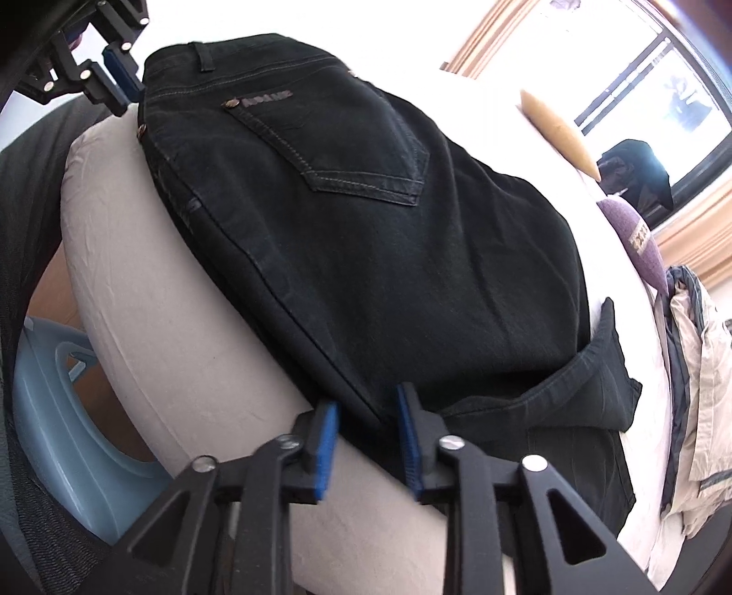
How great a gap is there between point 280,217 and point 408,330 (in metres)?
0.09

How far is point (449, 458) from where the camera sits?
0.243 ft

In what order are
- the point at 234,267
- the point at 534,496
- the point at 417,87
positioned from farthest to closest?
the point at 417,87 → the point at 234,267 → the point at 534,496

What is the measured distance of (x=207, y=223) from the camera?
0.383ft

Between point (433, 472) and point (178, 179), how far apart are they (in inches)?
7.00

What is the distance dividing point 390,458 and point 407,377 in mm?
42

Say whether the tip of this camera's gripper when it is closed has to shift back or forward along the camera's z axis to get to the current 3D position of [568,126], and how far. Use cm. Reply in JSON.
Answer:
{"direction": "forward", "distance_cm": 54.8}

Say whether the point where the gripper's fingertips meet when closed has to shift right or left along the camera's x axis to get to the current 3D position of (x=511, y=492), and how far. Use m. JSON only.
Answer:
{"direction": "right", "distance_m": 0.041}

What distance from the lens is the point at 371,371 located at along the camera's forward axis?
12.7cm

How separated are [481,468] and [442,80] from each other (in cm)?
61.6

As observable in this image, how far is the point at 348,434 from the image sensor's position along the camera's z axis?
0.13 metres

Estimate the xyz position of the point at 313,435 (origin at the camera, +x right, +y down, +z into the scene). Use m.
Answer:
(-0.018, 0.039, 0.087)

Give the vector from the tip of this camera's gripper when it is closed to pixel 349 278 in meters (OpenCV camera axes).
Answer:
(-0.010, -0.055, 0.005)

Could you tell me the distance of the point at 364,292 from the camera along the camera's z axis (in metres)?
0.13

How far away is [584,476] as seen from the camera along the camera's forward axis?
0.15 meters

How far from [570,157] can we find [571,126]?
0.14 meters

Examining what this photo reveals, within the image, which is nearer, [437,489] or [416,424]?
[437,489]

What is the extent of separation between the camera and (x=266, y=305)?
0.12 m

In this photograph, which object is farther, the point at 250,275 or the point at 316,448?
the point at 250,275

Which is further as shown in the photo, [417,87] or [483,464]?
[417,87]

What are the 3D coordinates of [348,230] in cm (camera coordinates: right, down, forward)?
(-1.0, -4.4, 13.8)

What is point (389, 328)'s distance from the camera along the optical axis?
0.13m

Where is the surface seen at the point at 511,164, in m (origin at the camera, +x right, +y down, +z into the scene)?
(0.217, -0.230, 0.340)

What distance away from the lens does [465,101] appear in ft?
1.29

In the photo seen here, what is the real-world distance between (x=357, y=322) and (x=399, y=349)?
0.02 meters

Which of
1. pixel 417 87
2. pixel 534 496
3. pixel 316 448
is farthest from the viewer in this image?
pixel 417 87

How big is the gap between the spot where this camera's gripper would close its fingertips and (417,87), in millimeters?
443
